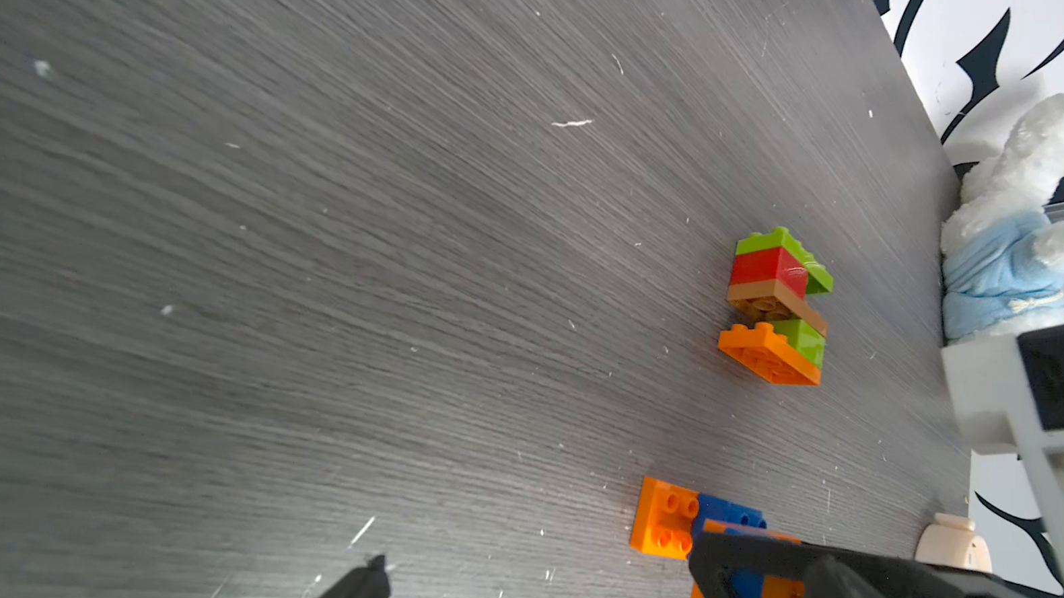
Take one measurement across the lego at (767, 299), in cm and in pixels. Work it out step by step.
Physical size ~ 5.3 cm
Edge pixels: (727, 291), (814, 310)
Size in the image = sqrt((814 - 727)**2 + (310 - 291)**2) = 89 px
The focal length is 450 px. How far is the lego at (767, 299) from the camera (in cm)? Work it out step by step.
Depth = focal length * physical size / size in the image = 450 * 5.3 / 89 = 26.8 cm
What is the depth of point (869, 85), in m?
0.434
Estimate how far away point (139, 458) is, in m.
0.115
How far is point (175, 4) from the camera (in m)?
0.124
